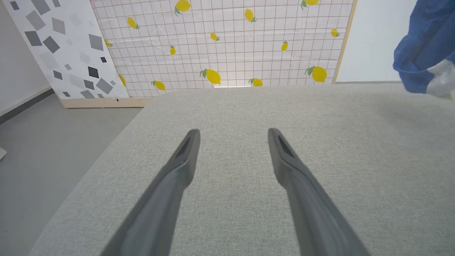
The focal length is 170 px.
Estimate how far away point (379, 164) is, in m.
0.24
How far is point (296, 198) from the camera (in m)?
0.07
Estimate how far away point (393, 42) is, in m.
0.97
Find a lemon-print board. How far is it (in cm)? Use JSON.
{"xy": [187, 44], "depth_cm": 90.5}
